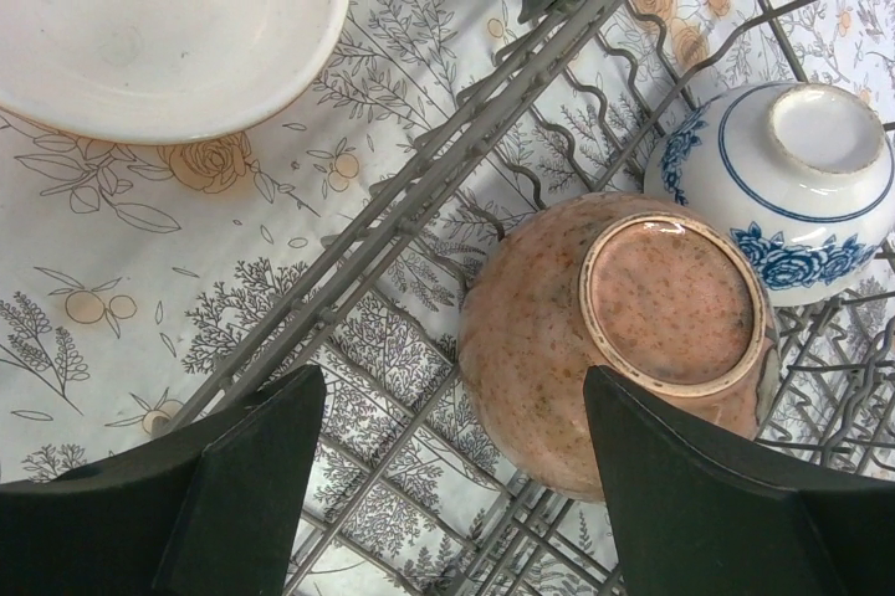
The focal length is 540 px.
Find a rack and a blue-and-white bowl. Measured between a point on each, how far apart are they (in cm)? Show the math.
Rack: at (843, 375), depth ≈ 39.7 cm
Blue-and-white bowl: at (777, 162), depth ≈ 22.6 cm
Difference across the image ≈ 19.0 cm
Depth difference = 39.7 − 22.6 = 17.1 cm
Straight-line distance = √(difference across the image² + depth difference²) = √(19.0² + 17.1²) = 25.6 cm
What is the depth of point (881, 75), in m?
0.396
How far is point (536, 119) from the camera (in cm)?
25.7
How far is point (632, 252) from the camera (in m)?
0.179
